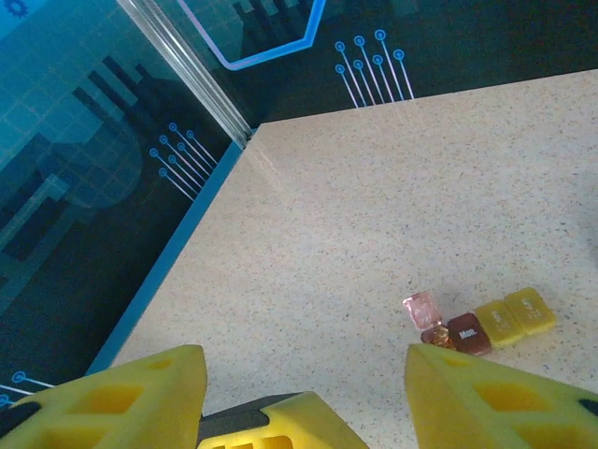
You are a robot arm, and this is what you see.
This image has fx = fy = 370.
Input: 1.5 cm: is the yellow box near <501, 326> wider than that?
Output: yep
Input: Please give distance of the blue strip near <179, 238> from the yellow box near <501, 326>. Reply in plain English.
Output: Straight line: 61.7 cm.
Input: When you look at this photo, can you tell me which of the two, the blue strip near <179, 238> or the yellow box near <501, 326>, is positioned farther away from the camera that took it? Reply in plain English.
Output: My answer is the blue strip.
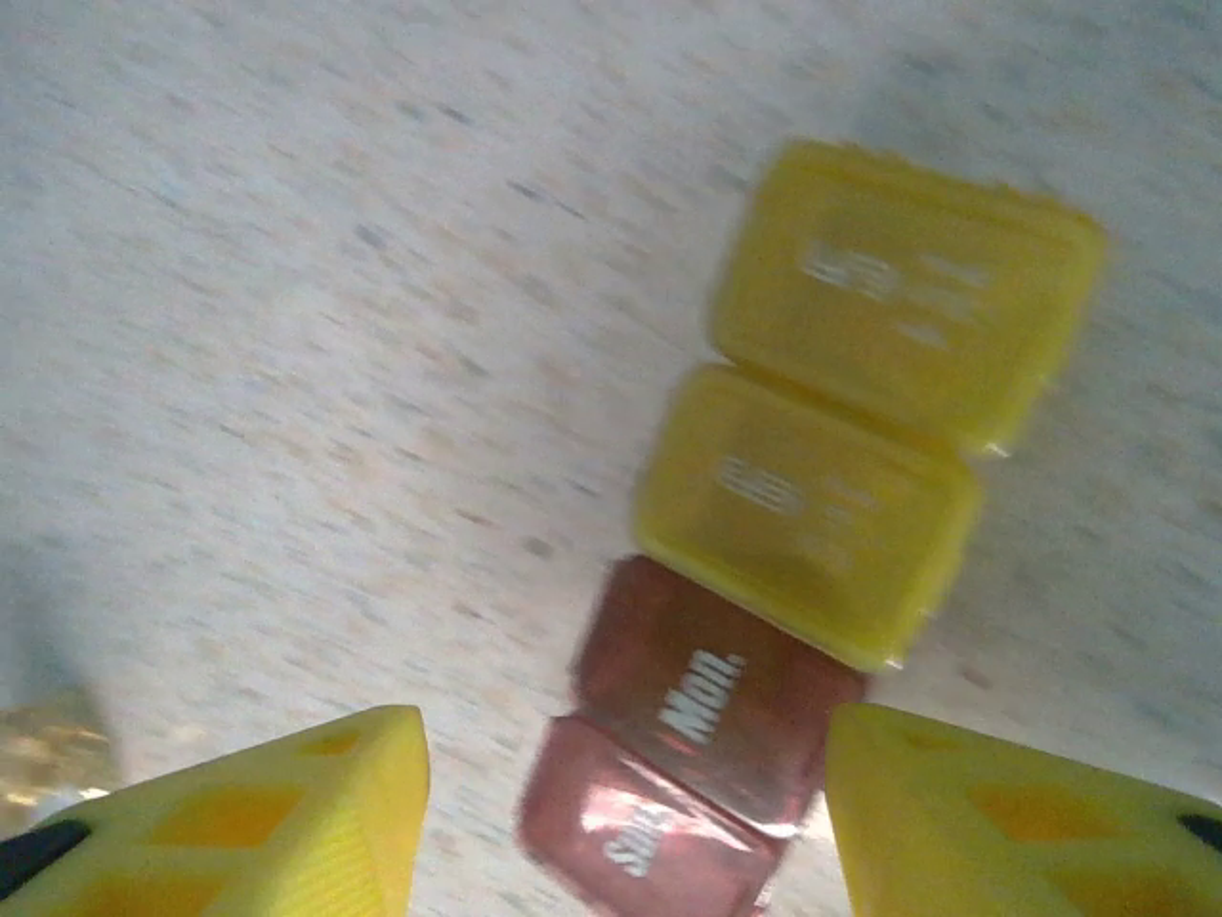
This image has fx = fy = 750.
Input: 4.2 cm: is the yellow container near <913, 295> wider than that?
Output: nope
